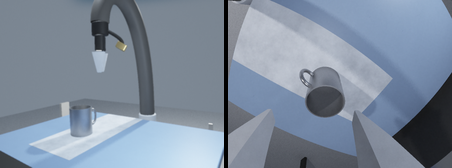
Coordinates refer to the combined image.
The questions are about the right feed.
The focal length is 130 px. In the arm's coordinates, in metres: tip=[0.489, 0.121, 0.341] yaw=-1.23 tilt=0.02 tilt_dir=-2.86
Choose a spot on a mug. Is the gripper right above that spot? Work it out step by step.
Mug: at (323, 95)
Where the gripper would land: (320, 52)
Error right in the image: about 0.012 m
Error up in the image: about -0.131 m
Image right, in the arm's axes = (cos(yaw), sin(yaw)) = (cos(-1.23), sin(-1.23)) = (0.334, -0.942)
Image up, in the arm's axes = (-sin(yaw), cos(yaw)) = (0.942, 0.334)
Move = error right * image right + error up * image up = 0.012 * (0.334, -0.942) + (-0.131) * (0.942, 0.334) = (-0.119, -0.055) m
New position = tip + move = (0.489, 0.121) + (-0.119, -0.055) = (0.370, 0.066) m
Length of the move = sqrt((-0.119)^2 + (-0.055)^2) = 0.131 m
Lined up (within 0.02 m)? 0.131 >= 0.02, so no
